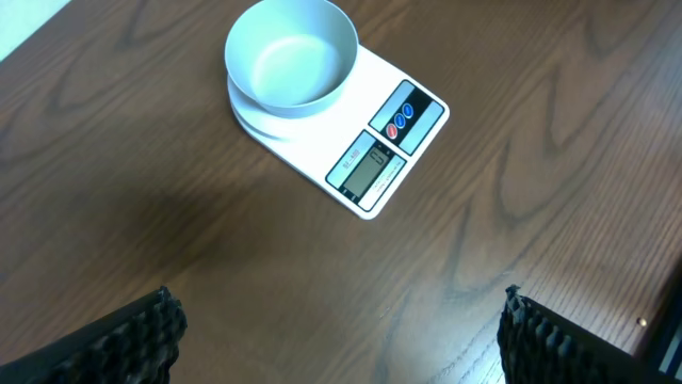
**Question:** Tell me how far the end effector's fingertips are from the red button.
**Answer:** 28.0 centimeters

**Question:** The white scale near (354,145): how far in front of the fingers, along the direction the hand points?
**Answer:** 26.1 centimeters

**Question:** hand lined up w/ the white scale to within 2 centimeters?
**Answer:** No

